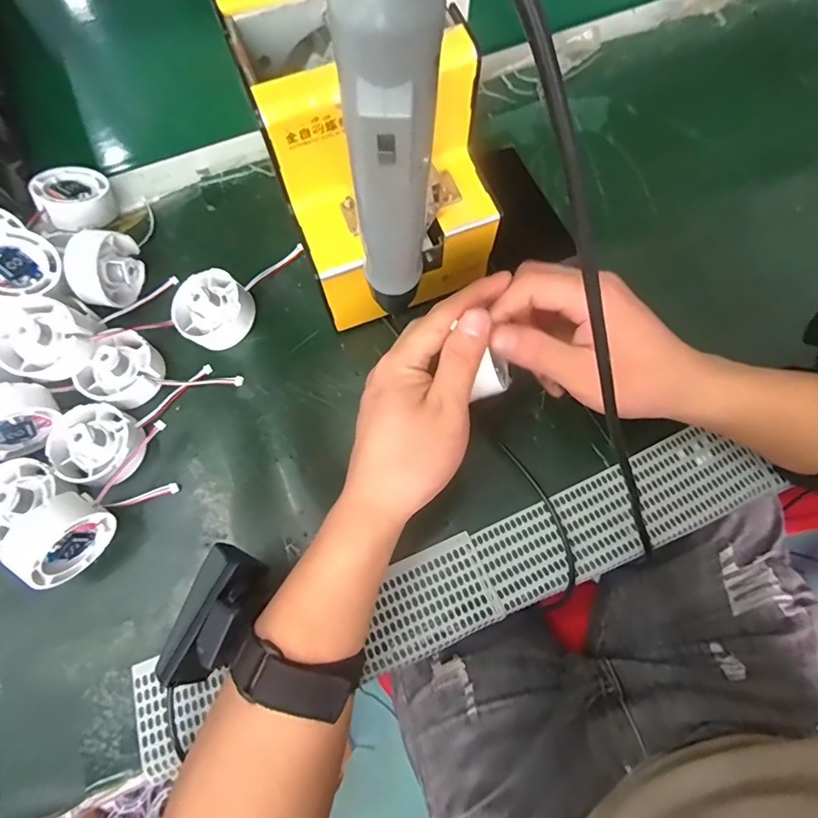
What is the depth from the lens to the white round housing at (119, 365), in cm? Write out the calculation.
Opposite edges: (141, 335), (97, 402)
True size across the view ~ 5.8 cm
Size in pixels = sqrt((141 - 97)**2 + (402 - 335)**2) = 80 px
Focal length ~ 480 px
Distance = focal length * true size / size in pixels = 480 * 5.8 / 80 = 34.8 cm
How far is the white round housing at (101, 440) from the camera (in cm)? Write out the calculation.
Opposite edges: (44, 448), (146, 448)
True size across the view ~ 6.9 cm
Size in pixels = 146 - 44 = 102 px
Distance = focal length * true size / size in pixels = 480 * 6.9 / 102 = 32.5 cm
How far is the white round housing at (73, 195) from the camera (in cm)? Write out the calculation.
Opposite edges: (32, 199), (115, 199)
True size across the view ~ 6.8 cm
Size in pixels = 115 - 32 = 83 px
Distance = focal length * true size / size in pixels = 480 * 6.8 / 83 = 39.3 cm
